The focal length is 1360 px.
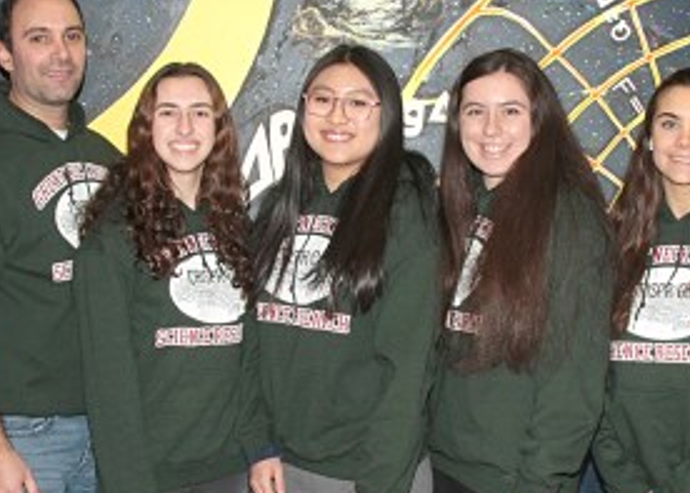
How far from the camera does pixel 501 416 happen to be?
265 centimetres

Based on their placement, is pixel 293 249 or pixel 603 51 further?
pixel 603 51

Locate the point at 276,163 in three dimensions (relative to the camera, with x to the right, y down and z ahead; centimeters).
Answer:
(-16, -20, 330)

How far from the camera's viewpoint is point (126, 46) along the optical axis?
3283 mm

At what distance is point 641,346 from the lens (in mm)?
2689

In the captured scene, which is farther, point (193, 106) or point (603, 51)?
point (603, 51)

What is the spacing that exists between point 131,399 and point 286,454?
0.38 meters

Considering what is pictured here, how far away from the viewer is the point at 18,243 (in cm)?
275

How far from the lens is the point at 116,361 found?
102 inches

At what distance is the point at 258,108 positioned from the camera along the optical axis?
3298 mm

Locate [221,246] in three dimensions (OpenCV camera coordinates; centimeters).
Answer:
(-25, 0, 272)

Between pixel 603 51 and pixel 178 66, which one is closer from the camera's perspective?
pixel 178 66

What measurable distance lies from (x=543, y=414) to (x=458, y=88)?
689 millimetres

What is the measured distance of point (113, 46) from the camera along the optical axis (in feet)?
10.8

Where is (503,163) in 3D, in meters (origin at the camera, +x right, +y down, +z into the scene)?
(0.32, -0.17, 2.74)

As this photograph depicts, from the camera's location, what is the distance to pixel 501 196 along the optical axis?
271cm

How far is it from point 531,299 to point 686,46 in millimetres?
999

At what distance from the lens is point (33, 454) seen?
2.78m

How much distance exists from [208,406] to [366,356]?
1.08ft

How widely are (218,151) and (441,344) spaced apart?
59 cm

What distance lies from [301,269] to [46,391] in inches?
22.8
